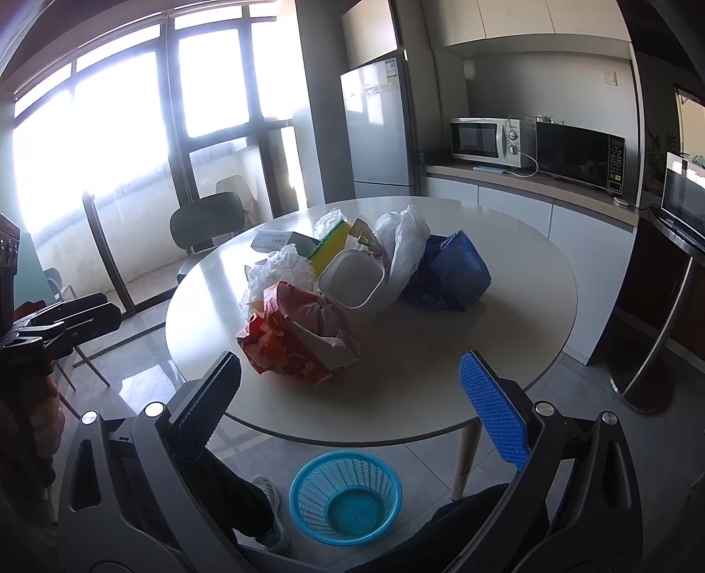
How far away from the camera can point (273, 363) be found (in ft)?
0.792

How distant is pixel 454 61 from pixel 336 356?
76.66 inches

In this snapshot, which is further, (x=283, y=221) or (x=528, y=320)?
(x=283, y=221)

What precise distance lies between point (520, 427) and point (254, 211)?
267.4cm

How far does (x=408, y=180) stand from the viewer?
1509 mm

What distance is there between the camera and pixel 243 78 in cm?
174.6

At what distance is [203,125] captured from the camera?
1.745 meters

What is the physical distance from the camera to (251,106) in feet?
6.173

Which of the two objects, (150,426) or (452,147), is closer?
(150,426)

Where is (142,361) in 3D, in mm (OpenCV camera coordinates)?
(-1410, 542, 1388)

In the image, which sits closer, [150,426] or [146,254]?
[150,426]

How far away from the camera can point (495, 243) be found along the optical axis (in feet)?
1.590

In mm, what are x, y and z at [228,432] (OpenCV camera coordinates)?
(-514, 632, 929)

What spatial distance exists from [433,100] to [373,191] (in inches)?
29.67

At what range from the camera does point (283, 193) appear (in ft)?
7.608

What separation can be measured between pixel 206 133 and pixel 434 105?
1.772 meters

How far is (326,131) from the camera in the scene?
180.0cm
